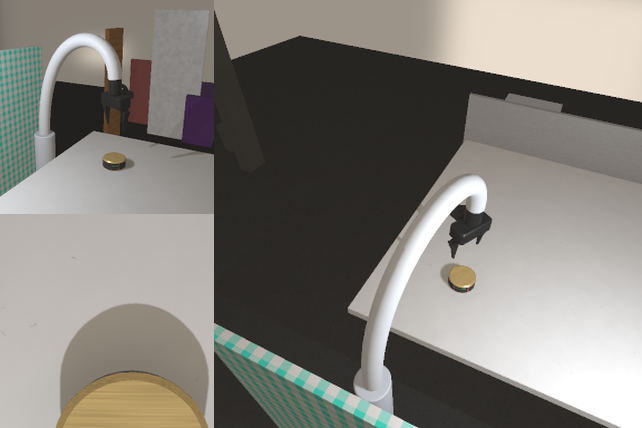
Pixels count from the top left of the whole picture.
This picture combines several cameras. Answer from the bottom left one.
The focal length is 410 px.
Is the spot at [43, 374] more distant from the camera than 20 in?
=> no
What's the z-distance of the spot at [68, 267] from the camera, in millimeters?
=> It's roughly 249 mm from the lens.
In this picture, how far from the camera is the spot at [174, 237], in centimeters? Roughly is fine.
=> 25 cm from the camera.
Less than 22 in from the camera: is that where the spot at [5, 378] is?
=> yes
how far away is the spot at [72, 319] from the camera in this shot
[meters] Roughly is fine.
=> It's about 0.25 m away.
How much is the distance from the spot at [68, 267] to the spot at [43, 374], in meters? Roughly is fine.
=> Estimated: 0.07 m.
